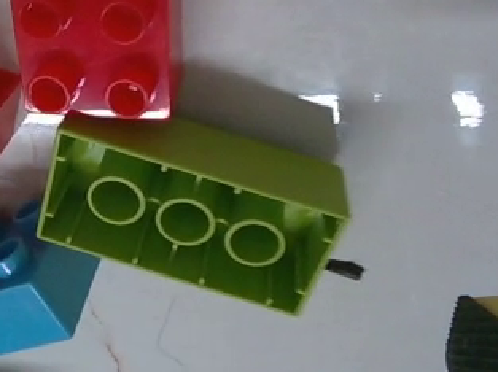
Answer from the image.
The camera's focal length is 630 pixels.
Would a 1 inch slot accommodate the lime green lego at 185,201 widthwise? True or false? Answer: False
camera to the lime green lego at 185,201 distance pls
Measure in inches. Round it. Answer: Maybe 5 inches.
